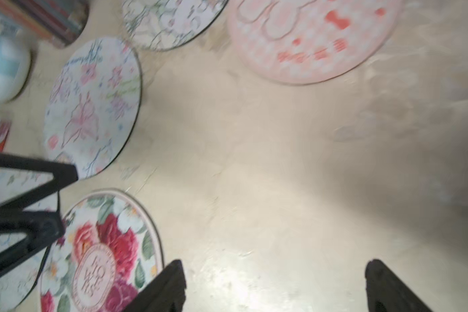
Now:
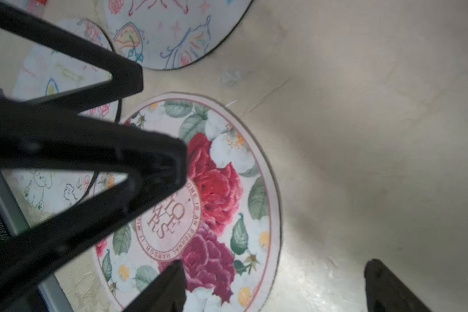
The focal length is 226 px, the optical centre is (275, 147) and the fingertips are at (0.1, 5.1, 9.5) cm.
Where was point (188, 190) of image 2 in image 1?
[106, 255]
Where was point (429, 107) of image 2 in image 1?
[224, 165]
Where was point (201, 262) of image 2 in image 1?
[118, 303]
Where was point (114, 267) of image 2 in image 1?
out of view
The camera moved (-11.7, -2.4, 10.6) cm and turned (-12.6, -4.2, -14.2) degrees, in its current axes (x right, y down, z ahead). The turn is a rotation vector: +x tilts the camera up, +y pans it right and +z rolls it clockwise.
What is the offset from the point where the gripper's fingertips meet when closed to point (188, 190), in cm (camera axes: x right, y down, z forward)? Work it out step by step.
In image 1: (106, 255)
Lens distortion: small
Without the rotation = (106, 255) rotated by (12.6, 4.2, 14.2) degrees = (126, 159)
Parallax in x = 126 - 188 = -62 px
Pixels from centre = 126 - 275 = -149 px
Depth = (focal length * move right - pixels from centre * move ahead) / parallax = (226 * (-11.7) - (-149) * 10.6) / (-62) = (-2644.2 - (-1579.4)) / (-62) = -1064.8 / (-62) = 17.2 cm
Right of the camera ~ -6.6 cm
Down from the camera ~ 3.0 cm
From the fingertips = (right, down, depth) - fingertips = (-6.6, 3.0, 17.2) - (0.1, 5.1, 9.5) = (-6.7, -2.1, 7.7) cm
Is that point where the fingertips would close? no
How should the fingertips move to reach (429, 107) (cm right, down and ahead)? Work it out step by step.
In image 1: (224, 165)
Lens distortion: small
Without the rotation = (224, 165) rotated by (12.6, 4.2, 14.2) degrees = (244, 105)
Parallax in x = 244 - 429 = -185 px
Pixels from centre = 244 - 275 = -31 px
Depth = (focal length * move right - pixels from centre * move ahead) / parallax = (226 * (-11.7) - (-31) * 10.6) / (-185) = (-2644.2 - (-328.6)) / (-185) = -2315.6 / (-185) = 12.5 cm
Right of the camera = (x - centre x) * depth / focal length = (429 - 275) * 12.5 / 226 = 8.5 cm
Down from the camera = (y - centre y) * depth / focal length = (107 - 147) * 12.5 / 226 = -2.2 cm
From the fingertips = (right, down, depth) - fingertips = (8.5, -2.2, 12.5) - (0.1, 5.1, 9.5) = (8.4, -7.3, 3.0) cm
Is that point where the fingertips would close? no
